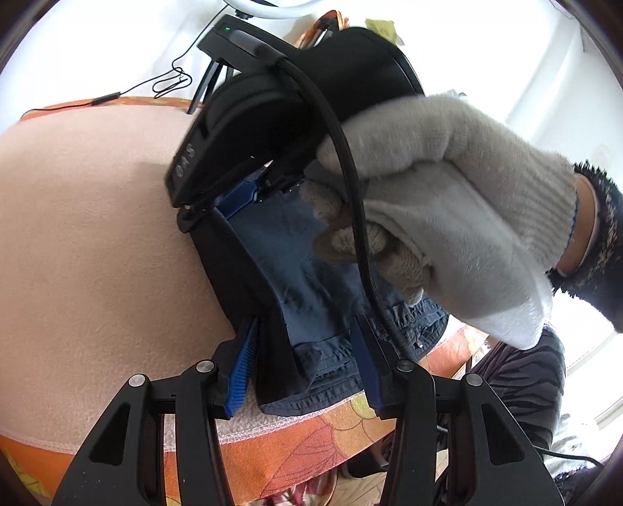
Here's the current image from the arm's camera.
What's the distance to point <351, 275> from the camera position? (Unit: centimetres) Number only.
Answer: 21.6
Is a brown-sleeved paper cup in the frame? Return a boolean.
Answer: false
How long would a straight line from point <251, 123> to the black stand at <206, 83> be? (Unit: centimetres) Number only.
Answer: 42.1
How much distance separates the camera from point <118, 233>? (Unit: centimetres) Number only.
Answer: 14.5
Identify whichever of point <277, 241> and the orange floral tablecloth at <292, 448> lies farther from the camera.
Answer: point <277, 241>
